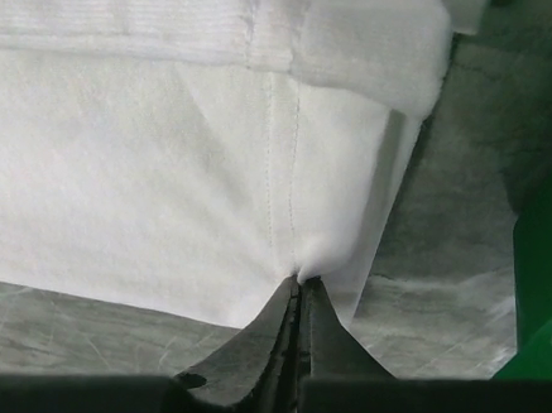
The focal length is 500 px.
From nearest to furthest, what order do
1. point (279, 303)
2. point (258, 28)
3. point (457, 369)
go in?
point (258, 28) → point (279, 303) → point (457, 369)

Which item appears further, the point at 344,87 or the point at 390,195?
the point at 390,195

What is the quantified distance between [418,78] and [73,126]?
8.6cm

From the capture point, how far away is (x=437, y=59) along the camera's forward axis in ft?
0.293

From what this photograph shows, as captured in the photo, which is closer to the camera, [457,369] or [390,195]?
[390,195]

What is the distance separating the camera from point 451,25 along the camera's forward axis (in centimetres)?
8.6

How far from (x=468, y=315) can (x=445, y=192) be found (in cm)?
5.4

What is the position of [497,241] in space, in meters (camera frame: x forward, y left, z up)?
(0.127, -0.059, -0.009)

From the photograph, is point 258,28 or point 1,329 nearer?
point 258,28

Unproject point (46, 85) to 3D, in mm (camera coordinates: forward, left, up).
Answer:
(122, 53, 28)

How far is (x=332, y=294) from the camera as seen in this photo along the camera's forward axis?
153 millimetres

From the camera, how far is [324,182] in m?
0.120

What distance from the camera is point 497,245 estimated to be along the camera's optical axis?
12.8cm

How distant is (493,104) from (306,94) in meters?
0.039

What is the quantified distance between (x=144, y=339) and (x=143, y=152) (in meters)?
0.110

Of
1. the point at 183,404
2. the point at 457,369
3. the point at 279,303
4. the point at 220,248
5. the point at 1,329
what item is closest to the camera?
the point at 183,404

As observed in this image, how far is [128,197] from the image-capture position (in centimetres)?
14.4

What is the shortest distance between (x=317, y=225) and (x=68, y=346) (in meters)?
0.161

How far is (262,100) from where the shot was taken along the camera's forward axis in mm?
111

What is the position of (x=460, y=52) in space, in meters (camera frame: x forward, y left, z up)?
(0.094, -0.035, 0.030)

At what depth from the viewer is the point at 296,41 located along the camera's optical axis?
0.091 m

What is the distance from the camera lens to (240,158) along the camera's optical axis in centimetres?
12.3

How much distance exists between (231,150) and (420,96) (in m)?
0.048
